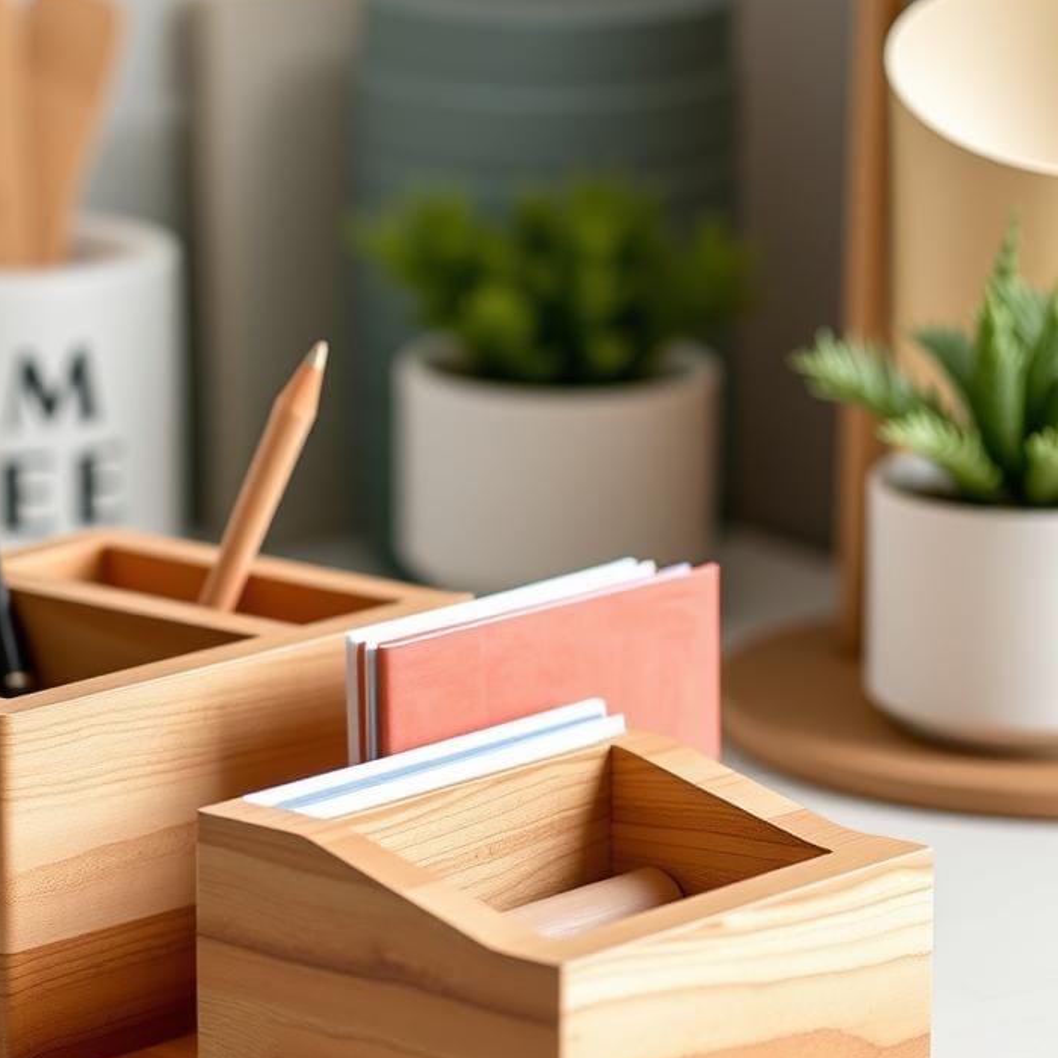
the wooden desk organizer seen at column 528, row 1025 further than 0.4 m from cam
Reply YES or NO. YES
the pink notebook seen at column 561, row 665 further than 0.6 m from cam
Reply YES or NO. YES
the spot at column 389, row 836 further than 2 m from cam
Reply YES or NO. NO
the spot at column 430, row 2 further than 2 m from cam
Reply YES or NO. NO
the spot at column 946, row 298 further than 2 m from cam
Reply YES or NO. NO
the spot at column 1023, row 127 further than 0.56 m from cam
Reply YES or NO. YES
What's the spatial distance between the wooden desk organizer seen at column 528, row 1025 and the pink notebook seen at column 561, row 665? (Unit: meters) Approx. 0.154 m
